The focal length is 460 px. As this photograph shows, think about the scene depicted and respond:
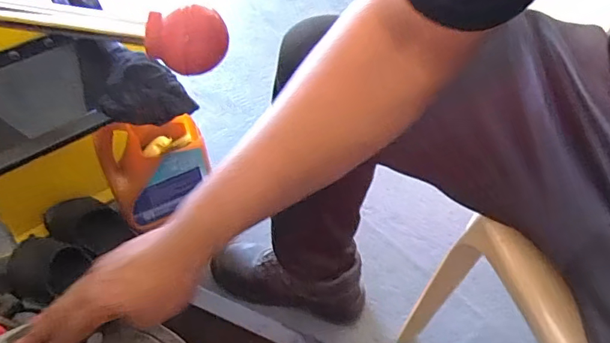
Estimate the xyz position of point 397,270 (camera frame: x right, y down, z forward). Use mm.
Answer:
(181, 195, 901)

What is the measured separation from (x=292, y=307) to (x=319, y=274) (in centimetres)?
13.9

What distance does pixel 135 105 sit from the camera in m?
0.68

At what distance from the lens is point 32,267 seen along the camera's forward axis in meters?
0.82

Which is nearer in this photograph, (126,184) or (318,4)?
(126,184)

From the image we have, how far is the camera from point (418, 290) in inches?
34.22

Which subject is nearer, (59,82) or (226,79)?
(59,82)

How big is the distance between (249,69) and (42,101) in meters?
0.69

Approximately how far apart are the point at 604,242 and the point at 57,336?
0.43 meters

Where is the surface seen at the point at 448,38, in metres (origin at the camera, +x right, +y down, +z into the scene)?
(0.095, -0.089, 0.306)

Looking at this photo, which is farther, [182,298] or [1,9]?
[182,298]

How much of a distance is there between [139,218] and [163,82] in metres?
0.36

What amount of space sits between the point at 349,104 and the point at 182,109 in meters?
0.42

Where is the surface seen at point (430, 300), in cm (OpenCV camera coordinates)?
(17.9, 18.4, 65.3)

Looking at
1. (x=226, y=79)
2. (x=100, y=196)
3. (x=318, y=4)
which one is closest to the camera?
(x=100, y=196)

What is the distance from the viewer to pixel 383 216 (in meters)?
0.98

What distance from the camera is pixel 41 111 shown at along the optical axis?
2.654 feet

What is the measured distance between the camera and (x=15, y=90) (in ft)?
2.61

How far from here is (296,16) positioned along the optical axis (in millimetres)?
1715

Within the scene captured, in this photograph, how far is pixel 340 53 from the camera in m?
0.32

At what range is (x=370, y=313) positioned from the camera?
2.793ft

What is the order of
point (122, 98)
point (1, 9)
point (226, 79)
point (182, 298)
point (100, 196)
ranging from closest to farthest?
point (1, 9), point (182, 298), point (122, 98), point (100, 196), point (226, 79)

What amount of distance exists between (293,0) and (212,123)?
0.81 meters
